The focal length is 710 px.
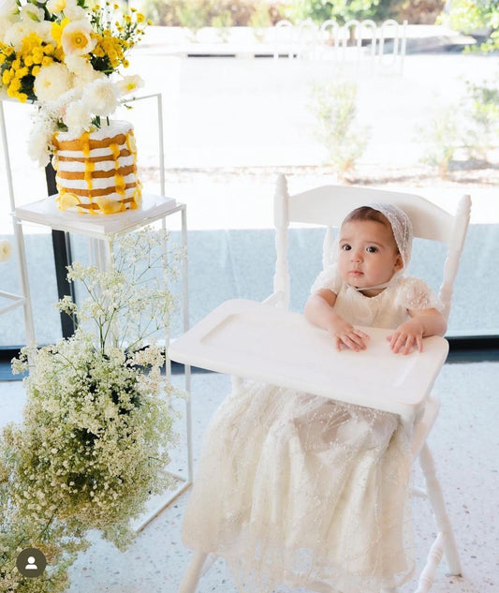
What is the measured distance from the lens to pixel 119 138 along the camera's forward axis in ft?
5.22

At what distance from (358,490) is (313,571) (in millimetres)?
215

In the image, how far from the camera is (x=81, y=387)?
153 cm

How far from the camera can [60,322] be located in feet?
8.87

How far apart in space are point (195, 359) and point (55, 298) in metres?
1.62

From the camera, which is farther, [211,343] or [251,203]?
[251,203]

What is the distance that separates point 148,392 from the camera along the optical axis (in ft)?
5.24

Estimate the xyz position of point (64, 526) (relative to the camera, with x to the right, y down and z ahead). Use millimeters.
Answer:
(-416, 514, 1583)

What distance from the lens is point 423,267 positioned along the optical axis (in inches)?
114

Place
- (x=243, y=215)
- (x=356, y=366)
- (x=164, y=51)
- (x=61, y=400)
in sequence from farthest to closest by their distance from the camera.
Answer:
1. (x=243, y=215)
2. (x=164, y=51)
3. (x=61, y=400)
4. (x=356, y=366)

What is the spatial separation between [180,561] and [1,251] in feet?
2.95

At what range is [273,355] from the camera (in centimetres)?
132

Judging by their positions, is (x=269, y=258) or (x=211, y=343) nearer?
(x=211, y=343)

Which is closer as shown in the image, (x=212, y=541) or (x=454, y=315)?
(x=212, y=541)

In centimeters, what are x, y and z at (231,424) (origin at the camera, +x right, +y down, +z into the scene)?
(-4, 26, 145)

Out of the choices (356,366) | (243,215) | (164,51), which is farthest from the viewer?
(243,215)

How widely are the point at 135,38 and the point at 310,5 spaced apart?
0.58m

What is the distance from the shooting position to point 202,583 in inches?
68.6

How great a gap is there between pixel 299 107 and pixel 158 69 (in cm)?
49

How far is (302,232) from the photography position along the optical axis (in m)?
2.83

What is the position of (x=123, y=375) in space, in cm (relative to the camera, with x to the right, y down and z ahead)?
(-28, 17, 156)

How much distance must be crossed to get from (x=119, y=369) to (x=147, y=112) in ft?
3.56

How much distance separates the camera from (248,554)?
1414 mm
